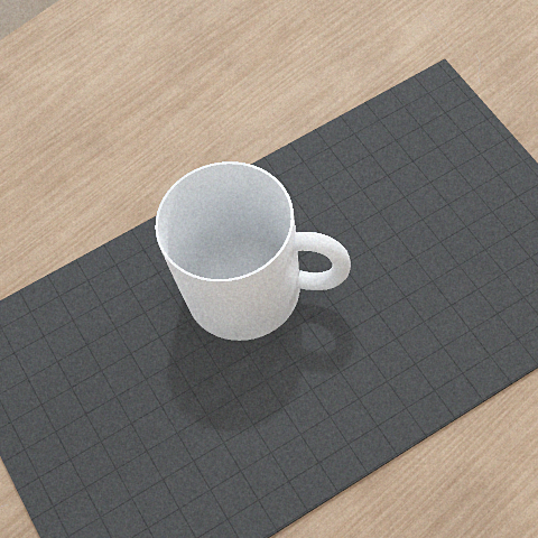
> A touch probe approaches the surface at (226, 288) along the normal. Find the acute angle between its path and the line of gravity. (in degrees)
89 deg
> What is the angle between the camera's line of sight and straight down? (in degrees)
29 deg
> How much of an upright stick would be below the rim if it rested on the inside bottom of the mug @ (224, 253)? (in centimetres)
7.4 cm
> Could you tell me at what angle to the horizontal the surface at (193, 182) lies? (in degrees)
89 deg
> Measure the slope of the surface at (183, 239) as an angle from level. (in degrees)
88 deg
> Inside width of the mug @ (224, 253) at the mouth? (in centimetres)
6.9 cm
